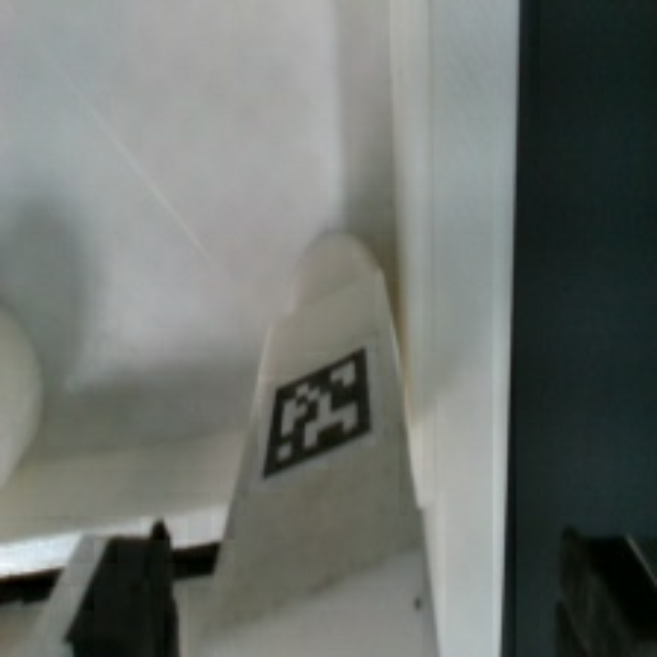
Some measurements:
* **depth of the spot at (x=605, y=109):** 14.4 centimeters
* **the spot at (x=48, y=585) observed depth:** 17.8 centimeters
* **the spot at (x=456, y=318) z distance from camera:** 12.6 centimeters
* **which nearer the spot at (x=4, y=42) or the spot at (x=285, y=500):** the spot at (x=285, y=500)
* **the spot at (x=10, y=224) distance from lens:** 15.0 centimeters
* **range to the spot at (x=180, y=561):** 17.5 centimeters
